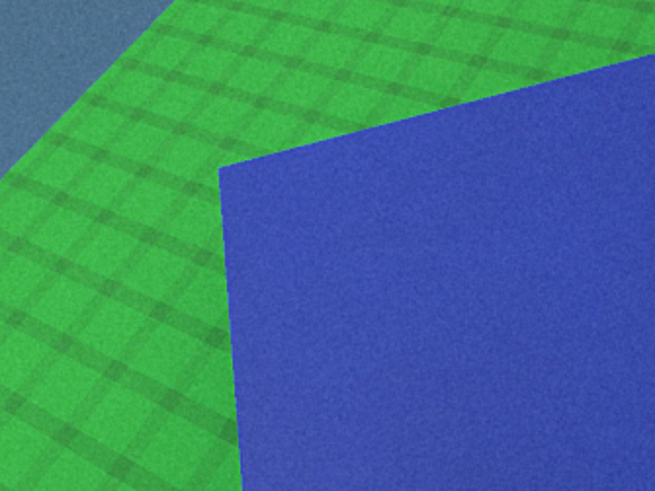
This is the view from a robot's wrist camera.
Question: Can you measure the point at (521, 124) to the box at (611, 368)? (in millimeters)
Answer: 76

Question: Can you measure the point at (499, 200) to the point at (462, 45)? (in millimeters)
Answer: 115

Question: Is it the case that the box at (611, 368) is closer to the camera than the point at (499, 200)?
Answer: Yep

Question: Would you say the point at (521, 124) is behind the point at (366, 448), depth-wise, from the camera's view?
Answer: Yep

